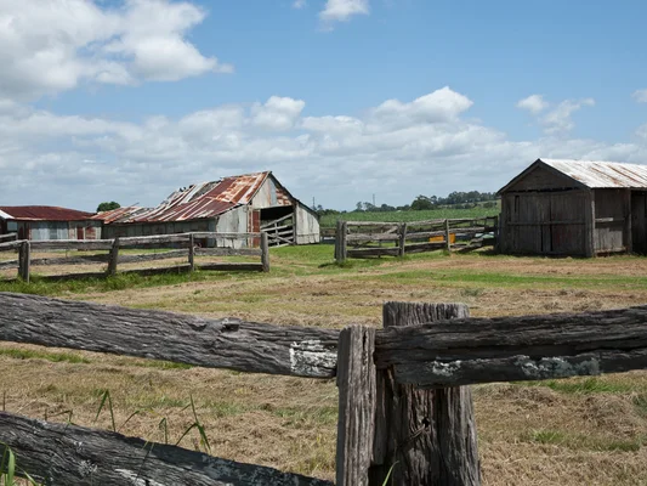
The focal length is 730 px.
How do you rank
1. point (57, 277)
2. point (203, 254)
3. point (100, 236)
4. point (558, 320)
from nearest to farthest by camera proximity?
point (558, 320) → point (57, 277) → point (203, 254) → point (100, 236)

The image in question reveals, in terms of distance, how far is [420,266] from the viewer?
24.0m

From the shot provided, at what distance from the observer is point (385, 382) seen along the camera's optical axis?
3.80 m

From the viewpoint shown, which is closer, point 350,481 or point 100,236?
point 350,481

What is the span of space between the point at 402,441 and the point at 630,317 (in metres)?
1.32

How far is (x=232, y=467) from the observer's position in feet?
13.2

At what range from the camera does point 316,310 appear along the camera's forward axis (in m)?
13.1

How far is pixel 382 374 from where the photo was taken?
3787mm

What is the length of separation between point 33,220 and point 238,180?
14.2m

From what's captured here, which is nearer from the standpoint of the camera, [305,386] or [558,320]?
[558,320]

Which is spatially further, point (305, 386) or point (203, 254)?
point (203, 254)

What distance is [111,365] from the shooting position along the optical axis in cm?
928

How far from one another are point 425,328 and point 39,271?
2093 centimetres

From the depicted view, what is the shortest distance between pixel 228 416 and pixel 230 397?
85 cm

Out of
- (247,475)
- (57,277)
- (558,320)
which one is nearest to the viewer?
(558,320)

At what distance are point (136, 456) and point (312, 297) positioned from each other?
455 inches

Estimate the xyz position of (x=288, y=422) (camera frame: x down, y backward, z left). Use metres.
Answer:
(1.57, -6.43, 0.31)

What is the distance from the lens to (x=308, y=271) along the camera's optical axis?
2370 cm

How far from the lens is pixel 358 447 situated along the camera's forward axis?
3.63m

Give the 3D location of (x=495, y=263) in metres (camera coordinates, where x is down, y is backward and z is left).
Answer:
(0.67, -24.37, -5.72)

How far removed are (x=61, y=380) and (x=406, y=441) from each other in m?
5.71

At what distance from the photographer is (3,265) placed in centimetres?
1869

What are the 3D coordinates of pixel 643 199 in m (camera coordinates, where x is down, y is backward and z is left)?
(-1.71, -29.07, -12.69)
